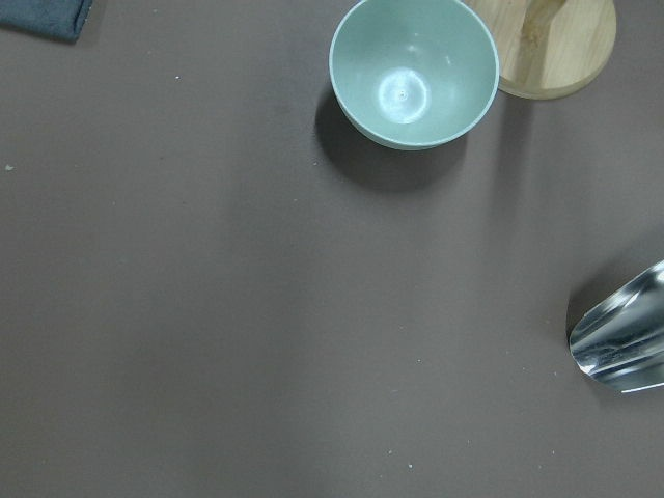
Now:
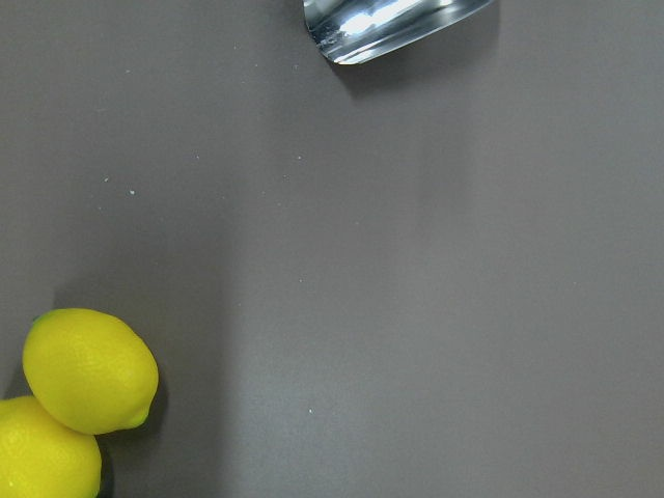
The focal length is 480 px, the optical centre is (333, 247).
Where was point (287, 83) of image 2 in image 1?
[549, 389]
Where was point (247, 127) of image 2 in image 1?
[512, 422]
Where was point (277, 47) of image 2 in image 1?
[543, 358]
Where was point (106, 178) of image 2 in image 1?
[388, 452]
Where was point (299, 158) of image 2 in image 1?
[553, 455]
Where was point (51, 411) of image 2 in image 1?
out of view
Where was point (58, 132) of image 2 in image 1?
[354, 405]
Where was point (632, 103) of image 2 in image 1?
out of view
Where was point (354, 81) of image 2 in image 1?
[604, 395]
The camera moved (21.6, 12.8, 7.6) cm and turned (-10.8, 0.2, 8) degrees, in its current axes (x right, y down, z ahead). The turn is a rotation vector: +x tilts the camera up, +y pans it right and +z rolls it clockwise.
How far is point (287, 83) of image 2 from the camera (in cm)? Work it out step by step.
Match in image 1: (549, 389)
Lens distortion: small
Corrected for the turn = (549, 389) rotated by (10.8, -0.2, -8) degrees = (551, 265)
Parallax in x = 551 - 287 = 264 px
Pixels from centre = 551 - 333 = 218 px
Depth = (focal length × move right - pixels from centre × move ahead) / parallax = (480 × 21.6 - 218 × 7.6) / 264 = (10368 - 1656.8) / 264 = 8711.2 / 264 = 33.0 cm
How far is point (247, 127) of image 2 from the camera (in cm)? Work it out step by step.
Match in image 1: (512, 422)
Lens distortion: small
Corrected for the turn = (512, 422) rotated by (10.8, -0.2, -8) degrees = (518, 300)
Parallax in x = 518 - 247 = 271 px
Pixels from centre = 518 - 333 = 185 px
Depth = (focal length × move right - pixels from centre × move ahead) / parallax = (480 × 21.6 - 185 × 7.6) / 271 = (10368 - 1406) / 271 = 8962 / 271 = 33.1 cm
